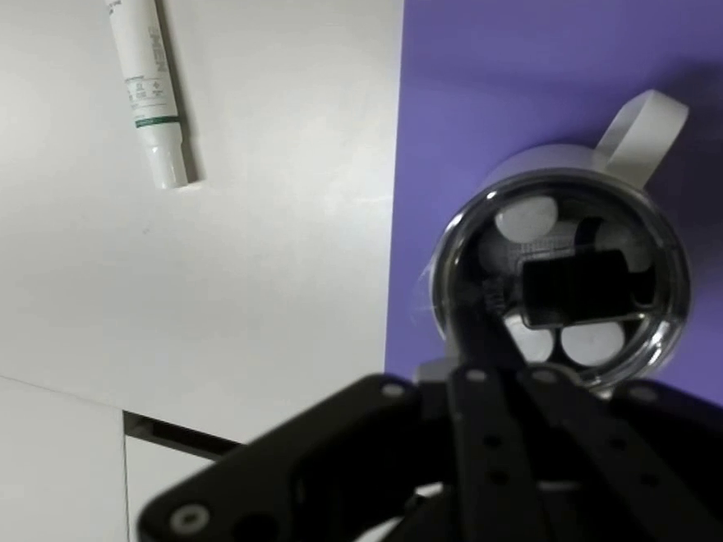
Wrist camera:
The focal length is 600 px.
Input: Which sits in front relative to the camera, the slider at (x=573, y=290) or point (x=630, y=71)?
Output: The slider at (x=573, y=290)
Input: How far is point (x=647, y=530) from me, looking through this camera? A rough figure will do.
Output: 8 cm
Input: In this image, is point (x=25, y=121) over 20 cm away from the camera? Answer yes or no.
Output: Yes
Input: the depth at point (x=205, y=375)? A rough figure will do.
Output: 39 cm
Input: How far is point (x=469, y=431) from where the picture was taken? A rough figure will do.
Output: 10 cm
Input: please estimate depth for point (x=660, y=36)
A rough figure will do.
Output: 26 cm
